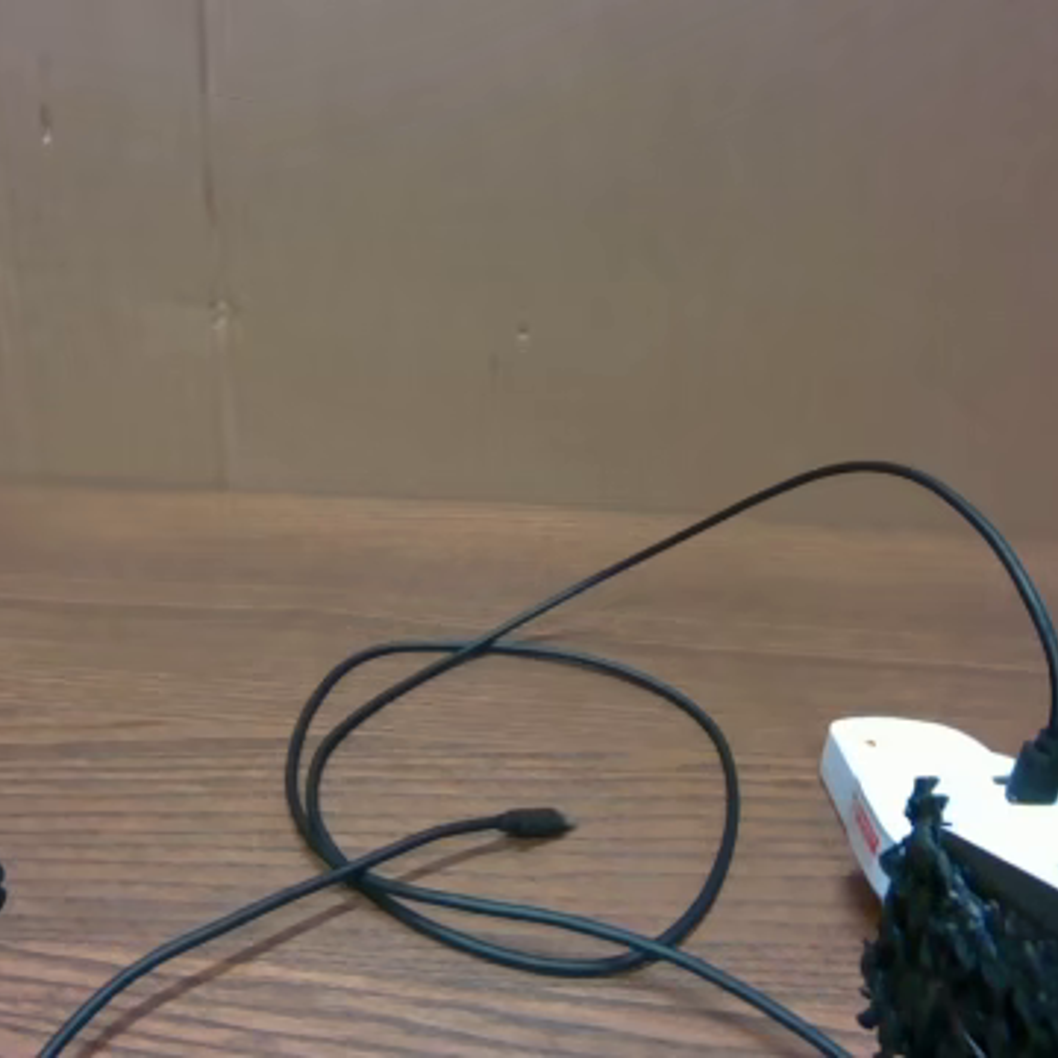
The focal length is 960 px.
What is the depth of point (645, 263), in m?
0.57
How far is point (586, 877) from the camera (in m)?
0.34
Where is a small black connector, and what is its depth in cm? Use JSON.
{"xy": [1044, 759], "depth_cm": 29.0}
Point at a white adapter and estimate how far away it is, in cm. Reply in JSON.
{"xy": [1044, 839], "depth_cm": 28.5}
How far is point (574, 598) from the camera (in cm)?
52.6
